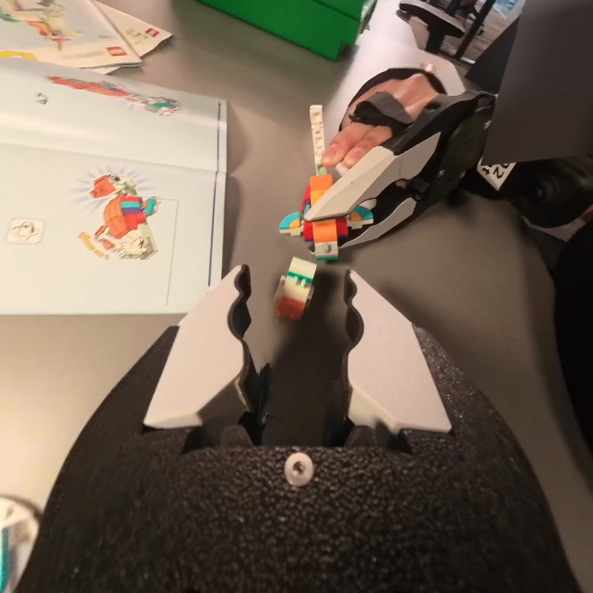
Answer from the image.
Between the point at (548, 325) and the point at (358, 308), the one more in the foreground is the point at (358, 308).
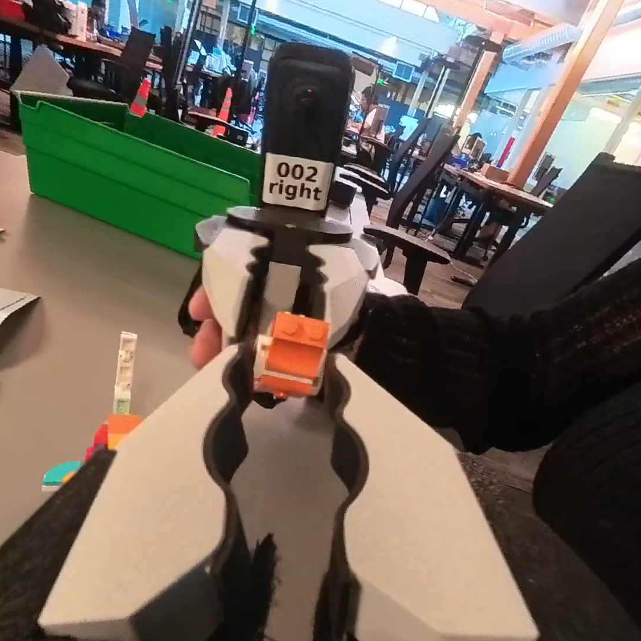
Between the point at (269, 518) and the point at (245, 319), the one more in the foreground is the point at (245, 319).
